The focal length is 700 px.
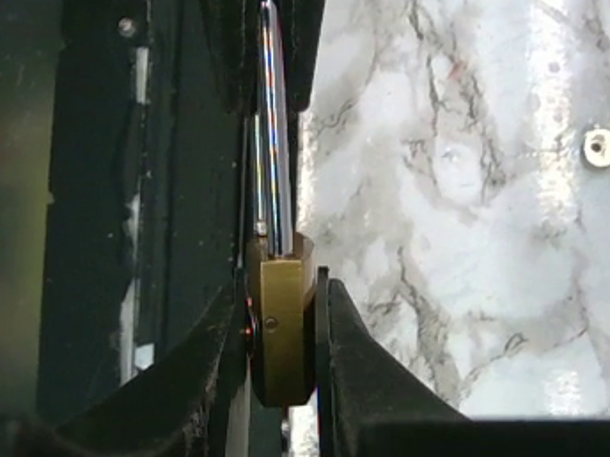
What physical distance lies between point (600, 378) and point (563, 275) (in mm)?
56

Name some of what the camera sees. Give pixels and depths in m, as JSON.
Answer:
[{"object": "gold padlock", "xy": [281, 342], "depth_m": 0.120}, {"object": "small key", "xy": [605, 146], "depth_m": 0.369}, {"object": "shiny metal strip", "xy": [270, 112], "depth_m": 0.122}]

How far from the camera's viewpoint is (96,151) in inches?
17.14

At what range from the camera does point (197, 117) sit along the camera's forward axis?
42.6 cm

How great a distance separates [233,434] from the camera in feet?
0.320

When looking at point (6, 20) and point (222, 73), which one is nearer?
point (222, 73)

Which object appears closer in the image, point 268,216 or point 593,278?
point 268,216

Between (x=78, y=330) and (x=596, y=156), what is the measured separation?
316 millimetres

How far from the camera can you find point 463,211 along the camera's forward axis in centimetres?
38.7

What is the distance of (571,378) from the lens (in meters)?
0.368

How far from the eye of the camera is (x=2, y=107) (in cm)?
45.3

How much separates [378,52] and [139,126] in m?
0.153

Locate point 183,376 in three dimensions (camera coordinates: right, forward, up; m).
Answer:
(-0.016, 0.094, -0.020)

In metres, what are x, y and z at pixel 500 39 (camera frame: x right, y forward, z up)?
(0.111, 0.390, 0.107)

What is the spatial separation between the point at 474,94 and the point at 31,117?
27.9 centimetres

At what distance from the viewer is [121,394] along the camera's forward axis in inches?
3.49

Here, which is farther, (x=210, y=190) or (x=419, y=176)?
(x=210, y=190)

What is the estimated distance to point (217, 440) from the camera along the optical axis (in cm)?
8.4
